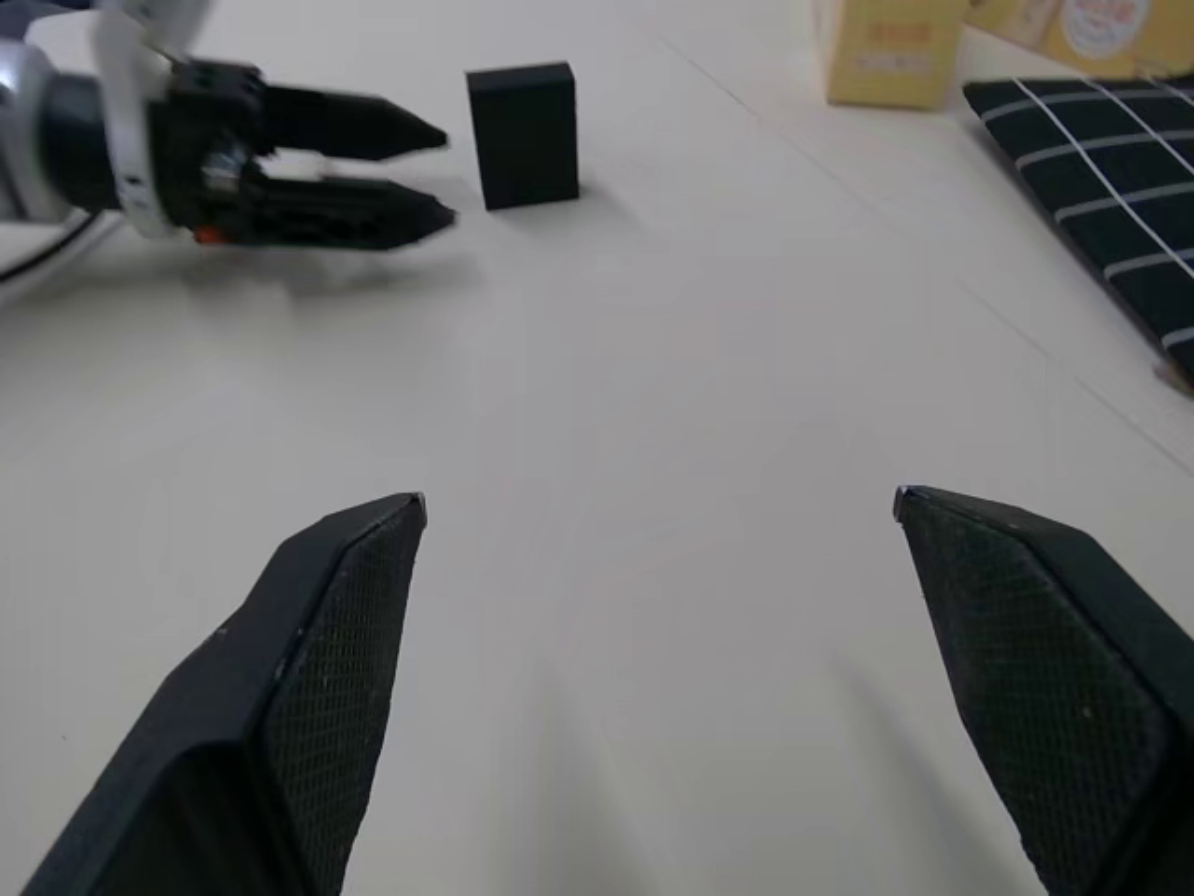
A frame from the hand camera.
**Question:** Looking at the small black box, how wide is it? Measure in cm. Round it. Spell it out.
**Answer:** Four centimetres.

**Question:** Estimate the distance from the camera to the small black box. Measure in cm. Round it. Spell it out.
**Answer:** Thirty centimetres.

